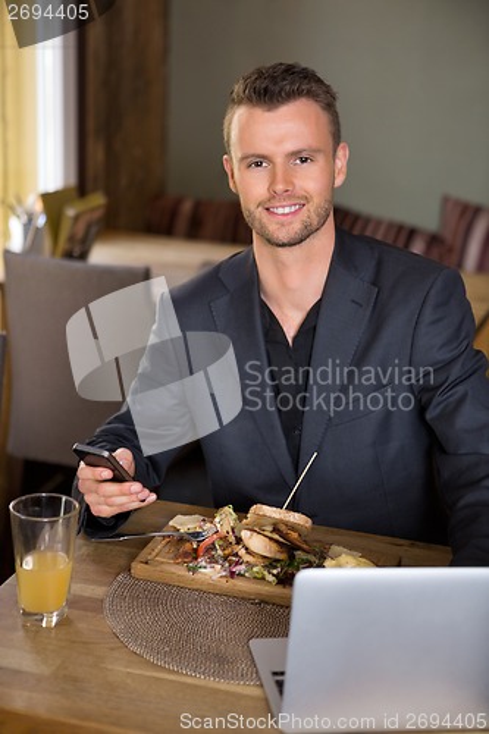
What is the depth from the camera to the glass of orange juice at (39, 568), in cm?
137.2
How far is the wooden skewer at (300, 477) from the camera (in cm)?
183.3
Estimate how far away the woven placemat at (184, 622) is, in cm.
135.4
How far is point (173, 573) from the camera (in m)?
1.446
